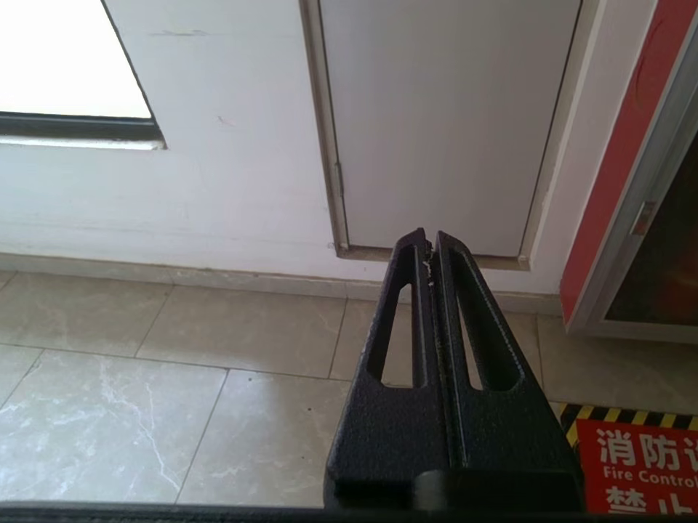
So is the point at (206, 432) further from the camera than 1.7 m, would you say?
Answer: no
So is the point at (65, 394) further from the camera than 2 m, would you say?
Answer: no
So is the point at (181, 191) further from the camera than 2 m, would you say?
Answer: no
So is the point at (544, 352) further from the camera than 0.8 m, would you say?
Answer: yes
